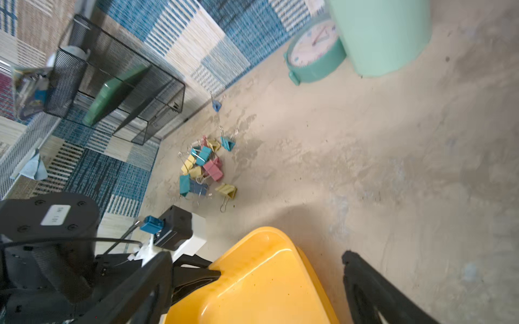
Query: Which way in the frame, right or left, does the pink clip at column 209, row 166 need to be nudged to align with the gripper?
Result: Right
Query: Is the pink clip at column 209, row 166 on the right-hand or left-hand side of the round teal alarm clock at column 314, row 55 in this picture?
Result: Left
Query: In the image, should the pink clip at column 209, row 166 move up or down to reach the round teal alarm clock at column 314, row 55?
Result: Up
